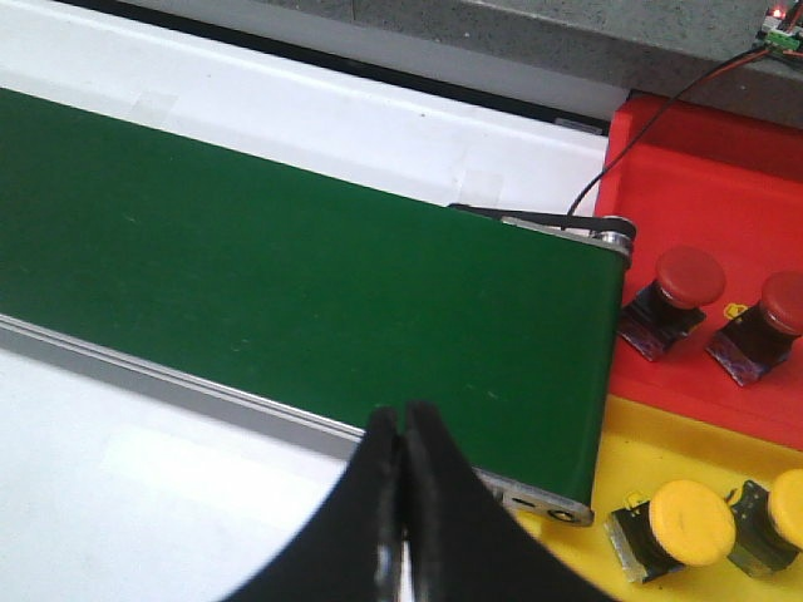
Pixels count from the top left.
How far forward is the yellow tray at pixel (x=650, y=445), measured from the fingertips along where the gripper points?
21.8 cm.
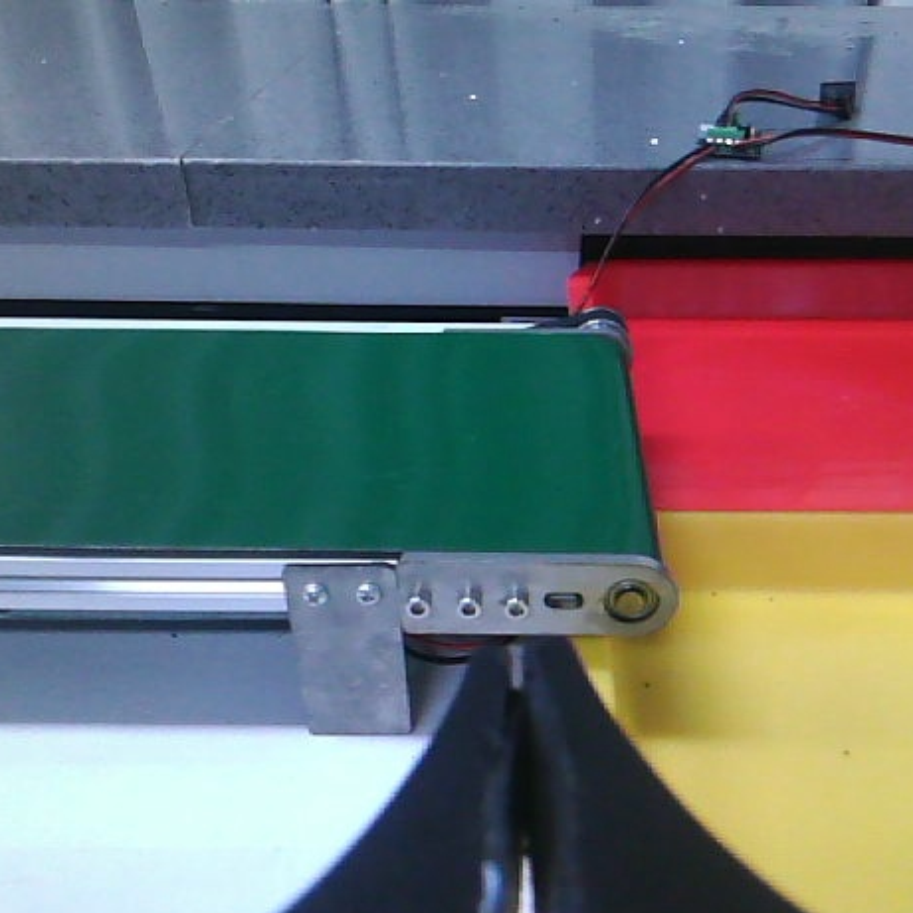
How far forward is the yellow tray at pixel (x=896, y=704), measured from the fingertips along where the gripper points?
17.8 cm.
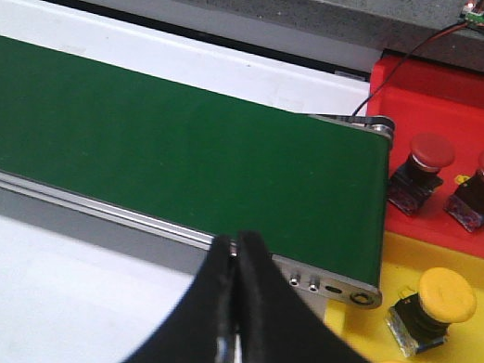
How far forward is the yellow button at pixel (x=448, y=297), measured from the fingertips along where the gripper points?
15.1 cm.
